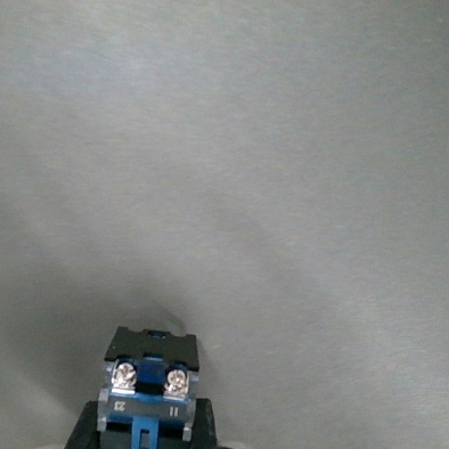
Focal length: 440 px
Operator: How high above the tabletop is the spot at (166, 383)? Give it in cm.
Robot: 3.5
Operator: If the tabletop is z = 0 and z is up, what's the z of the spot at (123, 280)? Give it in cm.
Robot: 0.0
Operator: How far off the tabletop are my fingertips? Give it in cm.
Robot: 1.7
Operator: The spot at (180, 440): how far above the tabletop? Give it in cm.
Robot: 4.0
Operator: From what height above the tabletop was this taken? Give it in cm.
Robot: 16.5
